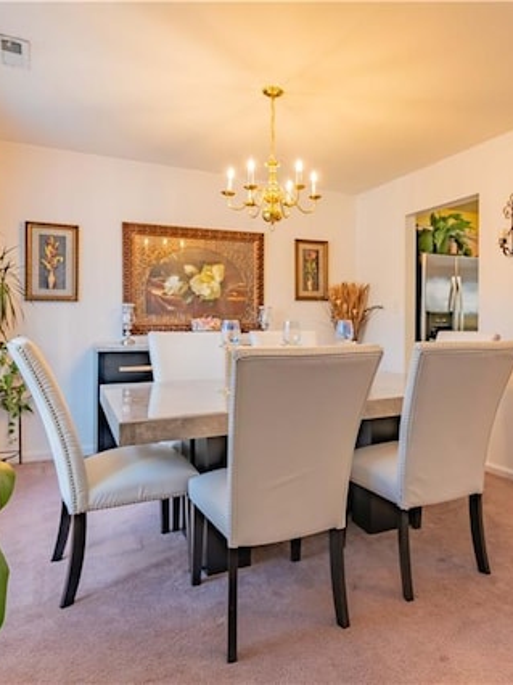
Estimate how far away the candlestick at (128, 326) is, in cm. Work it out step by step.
Opposite edges: (127, 302), (127, 344)
True span ≈ 34.8 cm
Apparent span = 344 − 302 = 42 px
Focal length ≈ 490 px
Depth = focal length × true span / apparent span = 490 × 34.8 / 42 = 406.0 cm
